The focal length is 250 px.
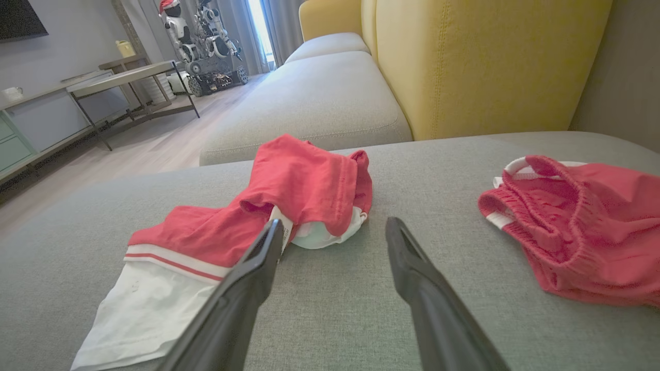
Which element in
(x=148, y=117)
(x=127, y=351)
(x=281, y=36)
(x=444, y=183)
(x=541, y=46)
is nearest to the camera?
(x=127, y=351)

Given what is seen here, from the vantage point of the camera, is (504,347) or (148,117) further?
(148,117)

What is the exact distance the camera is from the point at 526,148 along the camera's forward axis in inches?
14.22

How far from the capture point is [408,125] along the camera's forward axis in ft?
2.116

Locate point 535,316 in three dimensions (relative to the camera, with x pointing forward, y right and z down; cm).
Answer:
(17.6, 14.7, 7.9)

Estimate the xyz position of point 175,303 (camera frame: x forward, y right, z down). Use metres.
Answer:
(0.229, -0.142, 0.089)

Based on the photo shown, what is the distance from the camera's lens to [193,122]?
7.168 ft

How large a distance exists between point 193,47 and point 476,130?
3.802 metres

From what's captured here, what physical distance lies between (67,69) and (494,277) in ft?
11.551

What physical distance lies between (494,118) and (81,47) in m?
3.601

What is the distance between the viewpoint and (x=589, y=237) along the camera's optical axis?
0.173 meters

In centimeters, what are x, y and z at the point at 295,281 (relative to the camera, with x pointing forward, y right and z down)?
(23.0, -3.2, 6.8)

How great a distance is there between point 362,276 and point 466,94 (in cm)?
45.1

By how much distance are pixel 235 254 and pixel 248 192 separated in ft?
0.190

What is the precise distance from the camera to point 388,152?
40.2 centimetres

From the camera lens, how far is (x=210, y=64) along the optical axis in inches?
119.76

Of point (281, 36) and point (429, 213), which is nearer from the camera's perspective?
point (429, 213)

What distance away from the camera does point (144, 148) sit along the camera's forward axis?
185.8cm

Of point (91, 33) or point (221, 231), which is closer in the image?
point (221, 231)

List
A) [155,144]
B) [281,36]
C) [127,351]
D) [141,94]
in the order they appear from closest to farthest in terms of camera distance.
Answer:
1. [127,351]
2. [155,144]
3. [141,94]
4. [281,36]

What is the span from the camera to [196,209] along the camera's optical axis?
26.0cm

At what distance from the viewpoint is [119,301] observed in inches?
9.53

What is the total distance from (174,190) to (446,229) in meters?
0.404
